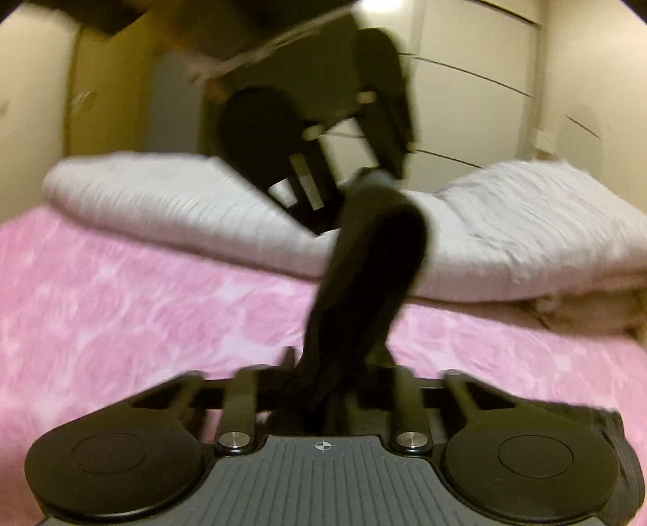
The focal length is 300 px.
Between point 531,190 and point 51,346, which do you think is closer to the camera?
point 51,346

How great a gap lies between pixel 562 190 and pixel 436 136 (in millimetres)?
1170

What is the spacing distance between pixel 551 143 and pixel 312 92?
1850 mm

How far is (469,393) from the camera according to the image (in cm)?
7.5

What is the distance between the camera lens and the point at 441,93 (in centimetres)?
135.1

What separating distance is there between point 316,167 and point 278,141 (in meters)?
0.026

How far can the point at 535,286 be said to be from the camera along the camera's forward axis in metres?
0.461

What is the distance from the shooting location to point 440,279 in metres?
0.504

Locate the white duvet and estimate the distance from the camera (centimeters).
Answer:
(506, 227), 53.6 centimeters

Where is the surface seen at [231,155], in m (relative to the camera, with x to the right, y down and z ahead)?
(-0.036, -0.058, 0.128)

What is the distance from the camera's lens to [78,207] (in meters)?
0.689

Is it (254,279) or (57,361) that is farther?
(254,279)

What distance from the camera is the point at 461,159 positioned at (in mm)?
1493

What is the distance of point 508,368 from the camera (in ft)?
1.248

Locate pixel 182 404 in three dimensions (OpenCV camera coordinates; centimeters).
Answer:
(-3.4, 3.2, 7.1)

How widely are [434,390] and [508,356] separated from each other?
0.444 m

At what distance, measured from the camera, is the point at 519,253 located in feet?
1.516

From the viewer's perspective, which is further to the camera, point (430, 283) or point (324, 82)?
point (430, 283)
